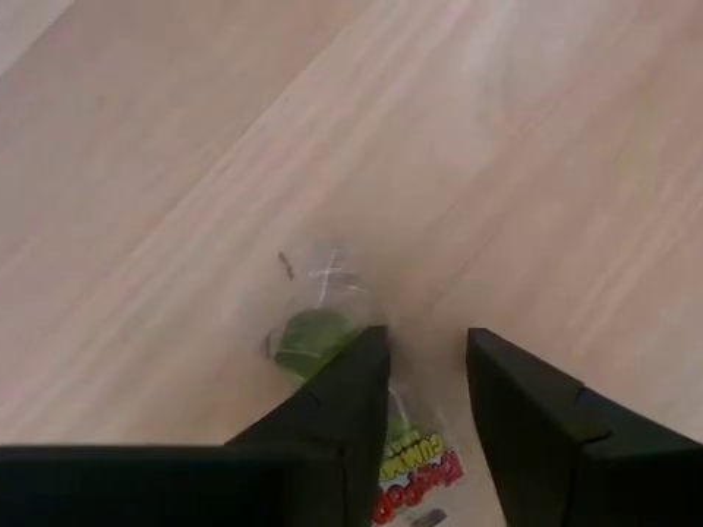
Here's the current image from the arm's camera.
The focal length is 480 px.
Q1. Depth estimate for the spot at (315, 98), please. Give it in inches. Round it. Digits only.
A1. 3

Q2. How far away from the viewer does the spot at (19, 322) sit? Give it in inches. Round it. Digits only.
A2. 3

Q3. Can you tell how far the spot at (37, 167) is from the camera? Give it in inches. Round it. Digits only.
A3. 3

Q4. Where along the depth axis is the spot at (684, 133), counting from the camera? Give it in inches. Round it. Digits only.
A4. 3

